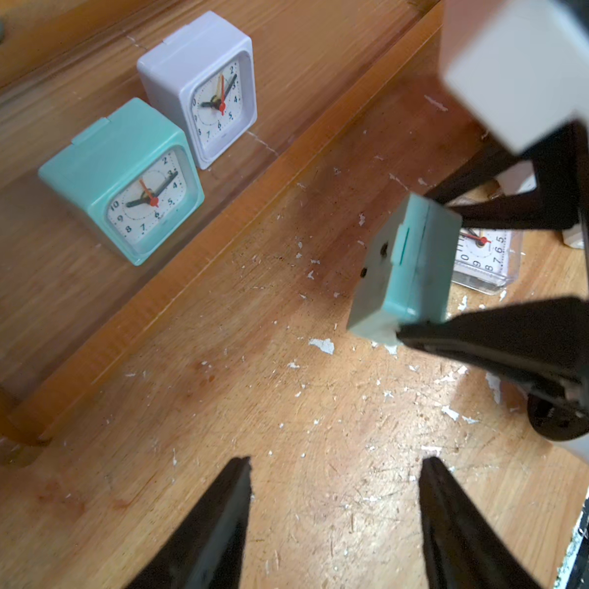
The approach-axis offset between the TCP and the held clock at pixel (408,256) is 3 in.
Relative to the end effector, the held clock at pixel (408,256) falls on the right.
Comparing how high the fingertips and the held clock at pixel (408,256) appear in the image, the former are lower.
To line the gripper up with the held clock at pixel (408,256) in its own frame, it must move 1 in up.
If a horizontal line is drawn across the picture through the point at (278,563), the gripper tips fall above it.
